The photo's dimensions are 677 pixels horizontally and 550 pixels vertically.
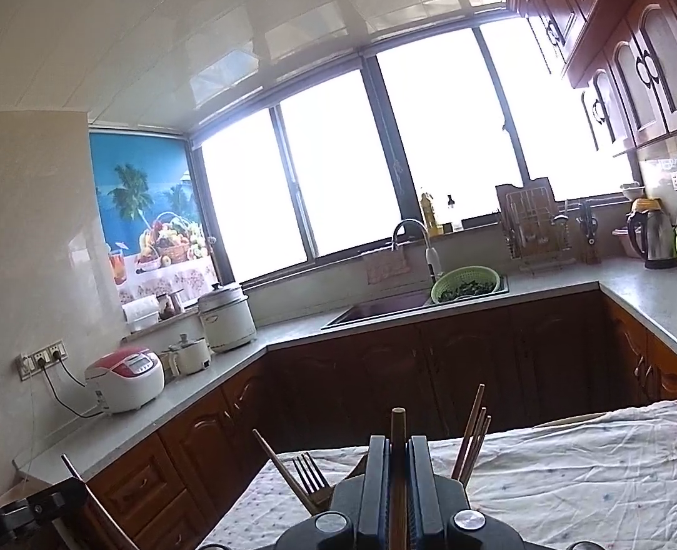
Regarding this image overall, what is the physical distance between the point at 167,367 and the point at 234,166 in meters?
1.505

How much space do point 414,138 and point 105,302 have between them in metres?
1.810

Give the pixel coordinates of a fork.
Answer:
(310, 472)

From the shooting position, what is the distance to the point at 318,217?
237.2cm

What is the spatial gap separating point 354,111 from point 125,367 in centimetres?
181.7

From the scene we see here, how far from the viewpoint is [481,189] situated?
195.7 centimetres

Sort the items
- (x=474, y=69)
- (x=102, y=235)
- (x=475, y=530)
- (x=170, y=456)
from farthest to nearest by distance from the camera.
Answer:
(x=474, y=69), (x=102, y=235), (x=170, y=456), (x=475, y=530)

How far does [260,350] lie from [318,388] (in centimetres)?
30.9

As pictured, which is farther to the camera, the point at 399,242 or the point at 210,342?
the point at 399,242

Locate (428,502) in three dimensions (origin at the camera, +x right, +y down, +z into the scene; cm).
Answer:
(2.0, 5.2, 7.6)

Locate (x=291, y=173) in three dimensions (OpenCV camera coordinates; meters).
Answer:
(-0.304, -0.646, 2.373)

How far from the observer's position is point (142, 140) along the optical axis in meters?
2.156

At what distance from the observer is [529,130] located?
181.3 cm

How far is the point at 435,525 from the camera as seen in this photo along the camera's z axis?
0.220ft

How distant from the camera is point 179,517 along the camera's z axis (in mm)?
1019

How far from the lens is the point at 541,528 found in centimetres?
32.4

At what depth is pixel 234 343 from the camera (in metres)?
1.841

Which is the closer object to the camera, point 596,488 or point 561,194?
point 596,488
